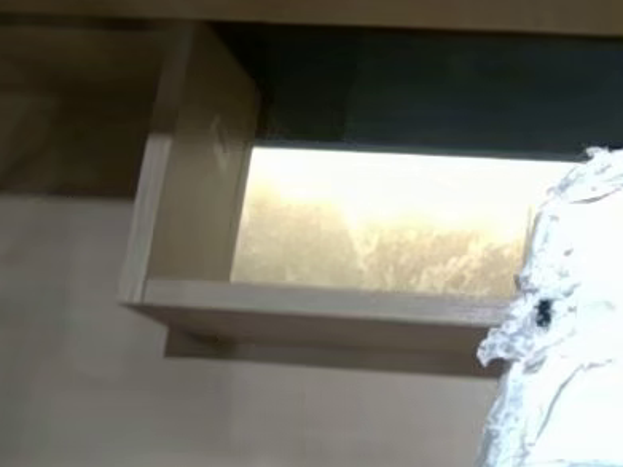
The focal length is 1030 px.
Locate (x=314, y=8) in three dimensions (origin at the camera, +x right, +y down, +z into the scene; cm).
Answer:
(0.4, -13.3, 62.3)

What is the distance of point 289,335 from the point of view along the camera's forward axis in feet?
2.344

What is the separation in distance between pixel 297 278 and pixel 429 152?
0.139m

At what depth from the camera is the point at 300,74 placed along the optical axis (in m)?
0.856

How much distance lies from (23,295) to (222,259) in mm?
153

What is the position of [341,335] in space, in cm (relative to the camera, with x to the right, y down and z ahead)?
(2.2, 6.8, 69.2)

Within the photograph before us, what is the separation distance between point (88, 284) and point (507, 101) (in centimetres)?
34.3

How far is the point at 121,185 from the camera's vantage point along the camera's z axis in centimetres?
83.5

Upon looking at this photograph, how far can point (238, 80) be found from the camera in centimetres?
80.0

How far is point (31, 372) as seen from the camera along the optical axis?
2.663 ft

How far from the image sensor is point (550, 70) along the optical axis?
79.3 cm

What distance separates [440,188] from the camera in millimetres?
782

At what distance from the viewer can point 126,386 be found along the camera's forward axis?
30.98 inches

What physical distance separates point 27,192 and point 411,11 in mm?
382

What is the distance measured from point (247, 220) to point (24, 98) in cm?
20.8

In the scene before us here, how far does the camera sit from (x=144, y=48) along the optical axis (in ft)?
2.489

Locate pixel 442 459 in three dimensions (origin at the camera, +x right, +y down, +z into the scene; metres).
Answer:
(0.090, 0.156, 0.704)

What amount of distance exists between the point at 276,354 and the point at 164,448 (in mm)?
101
